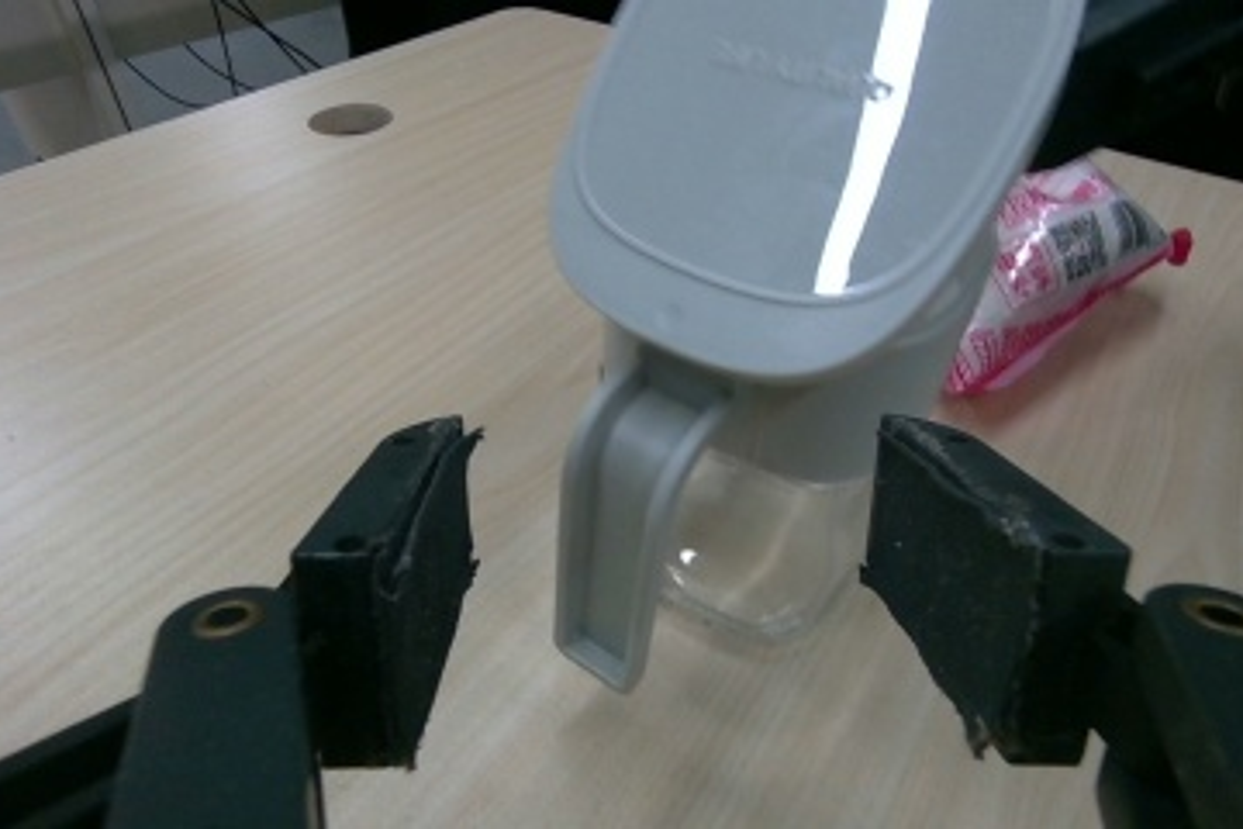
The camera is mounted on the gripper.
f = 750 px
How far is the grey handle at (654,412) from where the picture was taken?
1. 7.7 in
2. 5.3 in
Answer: 2
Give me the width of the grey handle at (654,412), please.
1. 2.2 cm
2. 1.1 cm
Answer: 1
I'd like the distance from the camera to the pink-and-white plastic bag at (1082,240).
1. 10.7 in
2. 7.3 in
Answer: 1
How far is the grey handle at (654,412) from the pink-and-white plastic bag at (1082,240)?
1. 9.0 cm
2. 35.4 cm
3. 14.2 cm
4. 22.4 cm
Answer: 4
